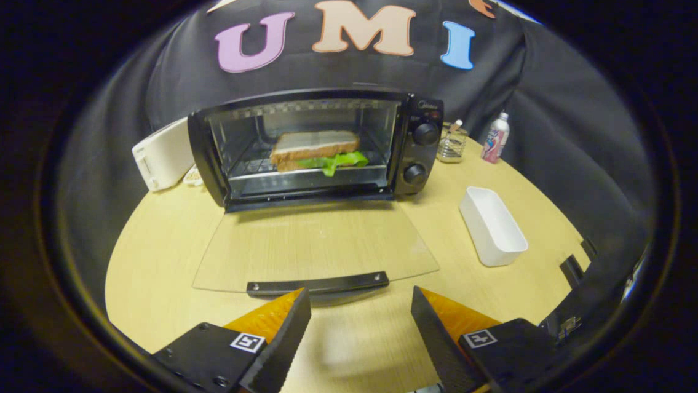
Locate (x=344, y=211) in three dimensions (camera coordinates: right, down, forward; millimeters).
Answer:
(-8, 26, 301)

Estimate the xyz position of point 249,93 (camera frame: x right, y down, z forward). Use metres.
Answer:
(-0.336, -0.404, 0.531)

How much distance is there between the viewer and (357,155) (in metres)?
0.27

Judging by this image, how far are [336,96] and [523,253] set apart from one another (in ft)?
1.30

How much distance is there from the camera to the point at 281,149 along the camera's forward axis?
25.1 centimetres

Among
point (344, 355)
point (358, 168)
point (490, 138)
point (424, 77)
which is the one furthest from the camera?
point (424, 77)

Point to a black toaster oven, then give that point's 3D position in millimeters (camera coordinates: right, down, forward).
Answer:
(416, 149), at (91, -75, 258)

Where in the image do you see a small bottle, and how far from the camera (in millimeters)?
(495,138), 465 millimeters

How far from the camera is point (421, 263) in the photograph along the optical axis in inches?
8.99

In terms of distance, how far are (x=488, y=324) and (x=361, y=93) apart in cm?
26.0

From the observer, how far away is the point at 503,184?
0.42m

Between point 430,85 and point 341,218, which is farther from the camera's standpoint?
point 430,85

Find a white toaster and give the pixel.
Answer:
[161, 155]

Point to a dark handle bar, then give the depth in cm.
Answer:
(318, 283), 17.8 cm

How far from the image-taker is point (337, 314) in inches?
6.71

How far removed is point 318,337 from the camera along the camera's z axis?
146 mm

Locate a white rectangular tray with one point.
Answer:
(492, 225)

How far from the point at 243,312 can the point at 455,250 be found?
0.945 ft

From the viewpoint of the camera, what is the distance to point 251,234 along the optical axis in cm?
25.5

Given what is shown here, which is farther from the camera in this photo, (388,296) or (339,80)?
(339,80)

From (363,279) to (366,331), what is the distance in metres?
0.06

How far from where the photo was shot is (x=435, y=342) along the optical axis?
0.223ft

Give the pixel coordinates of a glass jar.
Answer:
(453, 144)
